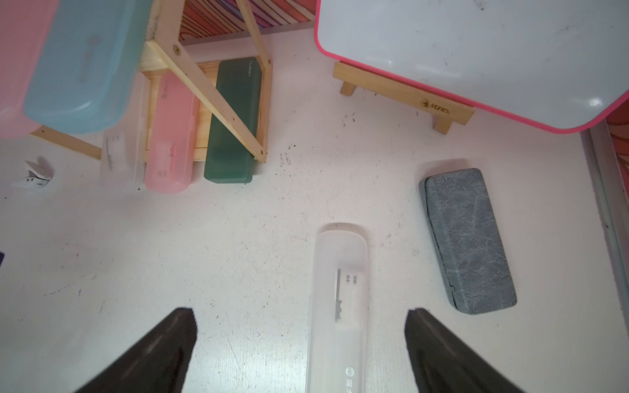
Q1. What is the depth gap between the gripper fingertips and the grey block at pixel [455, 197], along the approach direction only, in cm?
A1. That'd be 18.9 centimetres.

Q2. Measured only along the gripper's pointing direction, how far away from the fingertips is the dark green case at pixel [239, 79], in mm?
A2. Approx. 336 millimetres.

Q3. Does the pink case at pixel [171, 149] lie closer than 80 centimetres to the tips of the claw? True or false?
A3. true

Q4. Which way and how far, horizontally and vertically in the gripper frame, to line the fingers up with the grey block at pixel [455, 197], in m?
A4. Move 0.191 metres to the right and 0.038 metres down.

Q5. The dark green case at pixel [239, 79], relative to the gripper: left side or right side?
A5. Left, I think.

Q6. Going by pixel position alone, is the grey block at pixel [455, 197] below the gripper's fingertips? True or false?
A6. False.

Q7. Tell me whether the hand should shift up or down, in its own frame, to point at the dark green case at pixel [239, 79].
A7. You'd move up.

